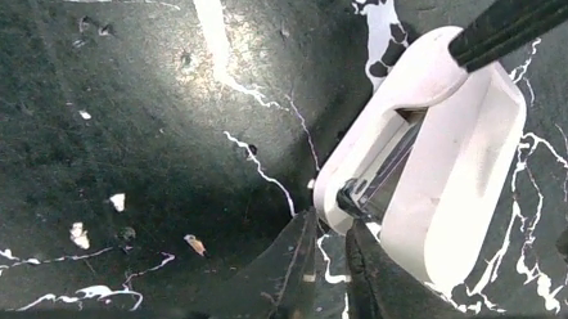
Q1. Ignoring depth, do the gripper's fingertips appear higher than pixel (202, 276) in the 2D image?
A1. yes

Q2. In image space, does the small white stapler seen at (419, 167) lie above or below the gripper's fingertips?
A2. above

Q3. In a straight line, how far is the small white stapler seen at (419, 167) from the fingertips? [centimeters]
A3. 3.8

